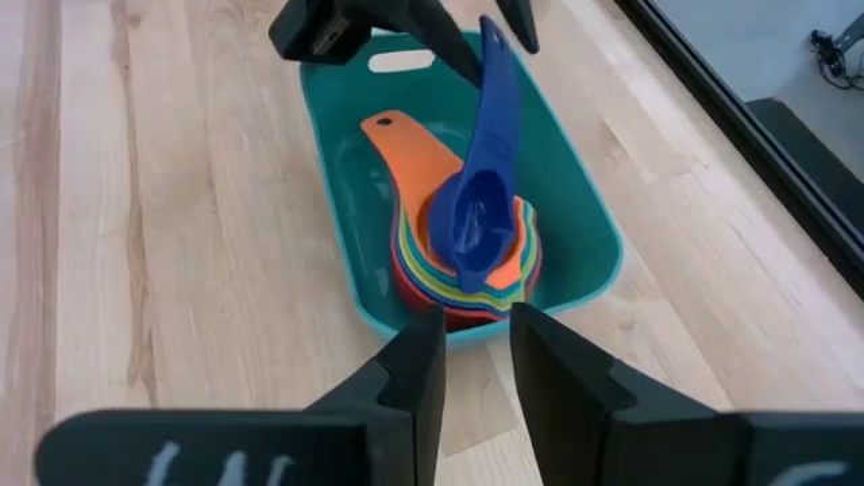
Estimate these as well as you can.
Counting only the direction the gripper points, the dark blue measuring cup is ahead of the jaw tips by 4 inches.
